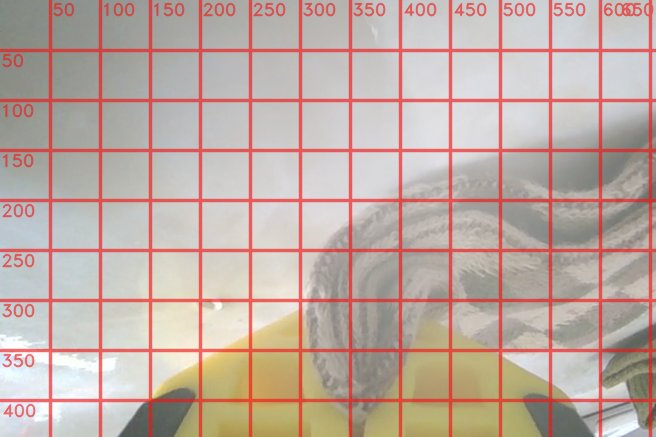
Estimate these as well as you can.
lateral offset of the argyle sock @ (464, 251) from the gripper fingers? Right: 0.018 metres.
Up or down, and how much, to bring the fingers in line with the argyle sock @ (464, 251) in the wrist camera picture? Up: 0.019 metres.
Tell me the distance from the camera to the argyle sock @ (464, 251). 0.086 metres.
